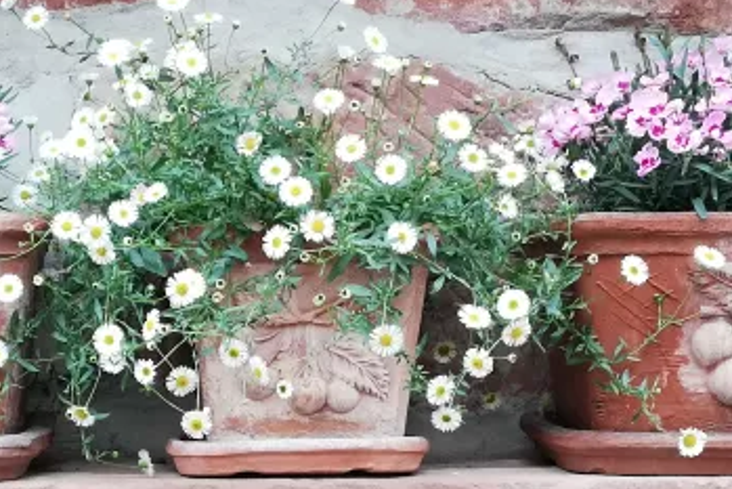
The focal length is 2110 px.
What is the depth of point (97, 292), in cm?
142.2
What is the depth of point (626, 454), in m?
1.452
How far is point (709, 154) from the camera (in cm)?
147.7
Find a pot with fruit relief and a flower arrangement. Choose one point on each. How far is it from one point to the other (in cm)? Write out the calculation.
Pot with fruit relief: at (712, 349), depth ≈ 144.0 cm
Flower arrangement: at (280, 210), depth ≈ 140.3 cm
Gap in the image plane ≈ 30.8 cm
Depth gap = 144.0 - 140.3 = 3.7 cm
Distance = sqrt(gap in the image plane^2 + depth gap^2) = sqrt(30.8^2 + 3.7^2) = 31.0 cm
